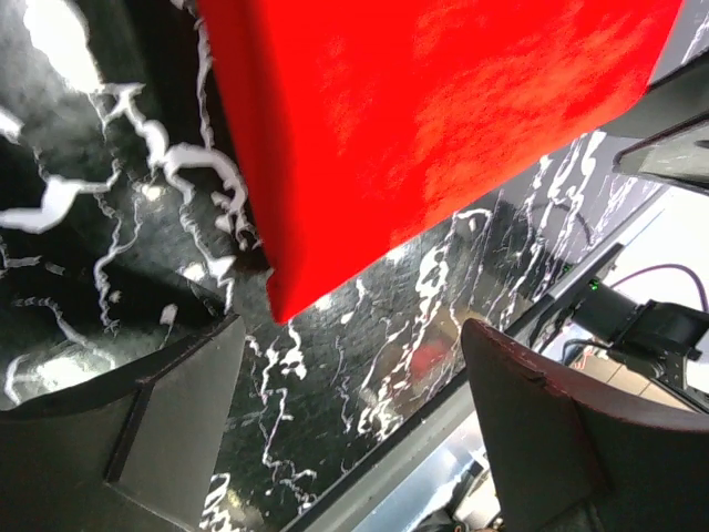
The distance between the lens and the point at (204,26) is 3.6 in.
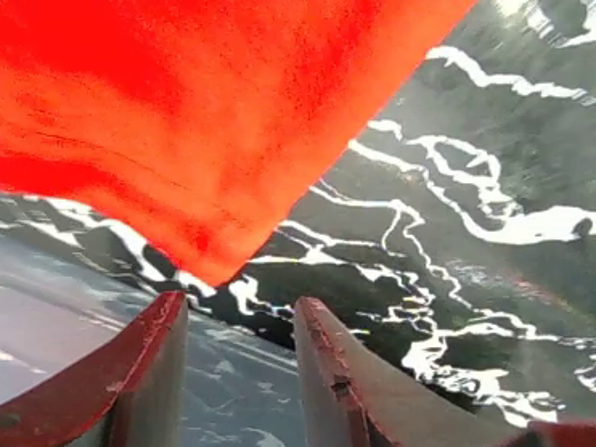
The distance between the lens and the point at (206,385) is 10.1 in.
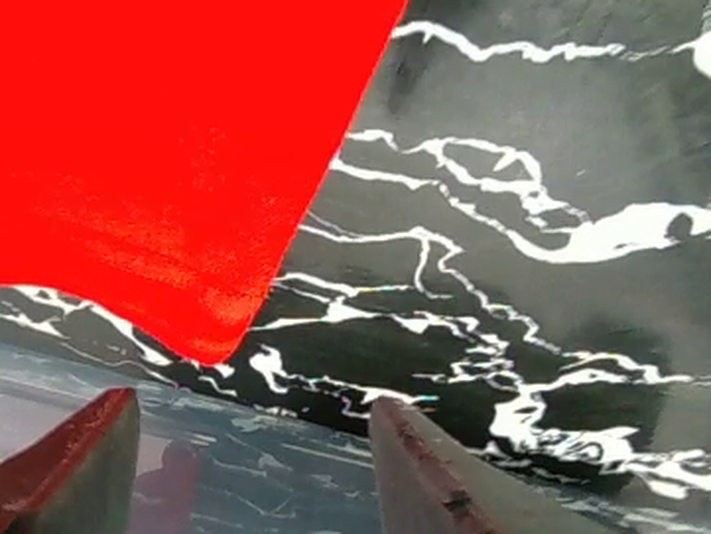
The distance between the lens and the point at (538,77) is 6.0 in.
